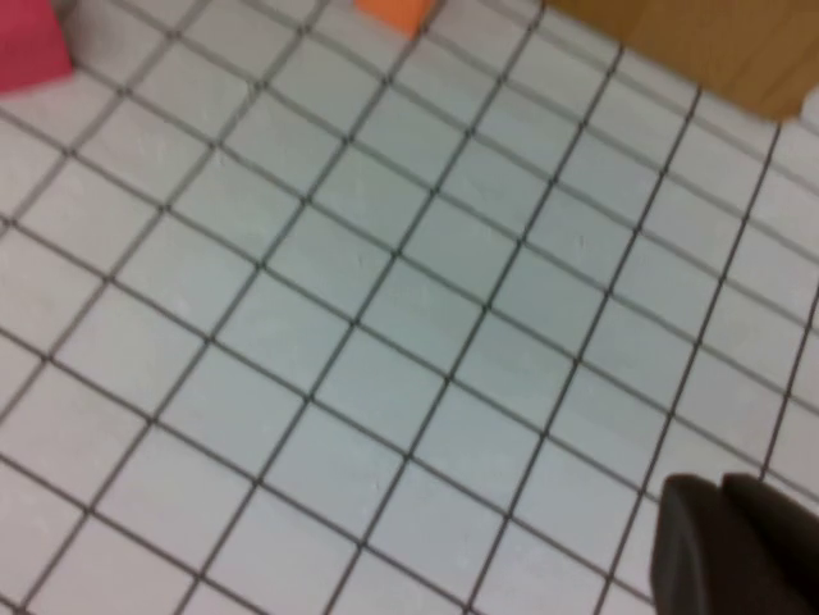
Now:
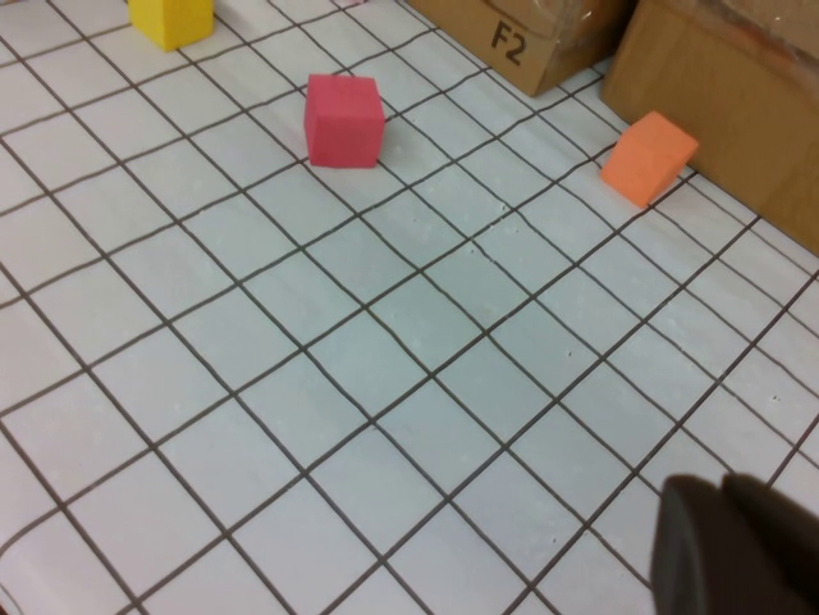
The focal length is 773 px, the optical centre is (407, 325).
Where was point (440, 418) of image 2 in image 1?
[230, 389]
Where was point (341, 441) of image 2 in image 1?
[122, 457]
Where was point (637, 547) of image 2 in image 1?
[463, 459]
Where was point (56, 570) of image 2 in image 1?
out of view
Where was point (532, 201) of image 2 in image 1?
[282, 68]
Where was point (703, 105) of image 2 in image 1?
out of view
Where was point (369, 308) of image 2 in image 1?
[113, 278]
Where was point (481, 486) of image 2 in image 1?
[292, 452]
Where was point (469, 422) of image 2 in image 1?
[263, 382]
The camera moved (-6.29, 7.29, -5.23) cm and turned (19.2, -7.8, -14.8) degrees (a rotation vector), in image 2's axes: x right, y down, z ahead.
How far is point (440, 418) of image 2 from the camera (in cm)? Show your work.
In image 1: (230, 389)
Lens distortion: small
Corrected for the turn = (230, 389) rotated by (-19.2, 7.8, 14.8) degrees = (283, 622)
Shift in y = 622 - 418 = 204 px
Pixels from centre = 622 - 325 = 297 px
Depth = (focal length × move down - pixels from centre × move ahead) / shift = (773 × 7.29 - 297 × (-5.23)) / 204 = (5635.17 - (-1553.31)) / 204 = 7188.48 / 204 = 35.2 cm
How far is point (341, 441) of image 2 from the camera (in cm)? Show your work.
In image 1: (122, 457)
Lens distortion: small
Corrected for the turn = (122, 457) rotated by (-19.2, 7.8, 14.8) degrees = (154, 662)
Shift in y = 662 - 441 = 221 px
Pixels from centre = 662 - 325 = 337 px
Depth = (focal length × move down - pixels from centre × move ahead) / shift = (773 × 7.29 - 337 × (-5.23)) / 221 = (5635.17 - (-1762.51)) / 221 = 7397.68 / 221 = 33.5 cm
